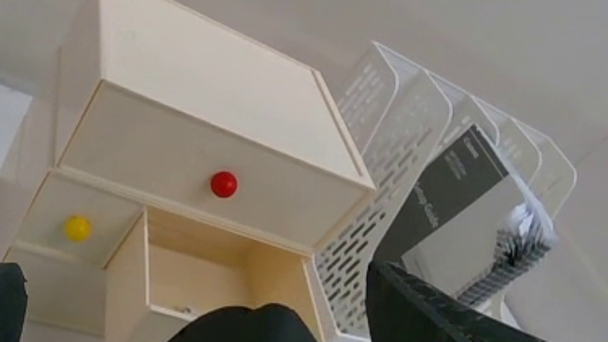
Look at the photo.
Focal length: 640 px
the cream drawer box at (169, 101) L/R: left
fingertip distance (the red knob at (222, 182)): 29.9 cm
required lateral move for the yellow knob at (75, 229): left
